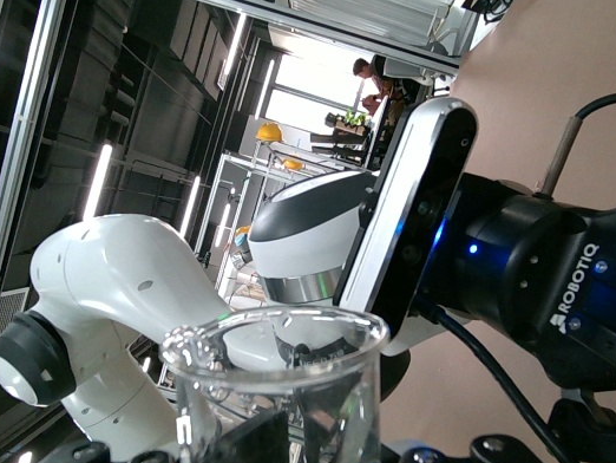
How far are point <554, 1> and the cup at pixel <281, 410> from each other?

Approx. 86.3cm

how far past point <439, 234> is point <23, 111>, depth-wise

Approx. 107.5cm

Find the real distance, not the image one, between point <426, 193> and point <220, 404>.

Approx. 15.1cm

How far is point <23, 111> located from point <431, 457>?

Approx. 149.2cm

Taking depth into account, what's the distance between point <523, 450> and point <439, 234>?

Approx. 13.5cm

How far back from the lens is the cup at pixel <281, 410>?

Approx. 8.8cm

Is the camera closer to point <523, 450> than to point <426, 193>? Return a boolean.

True

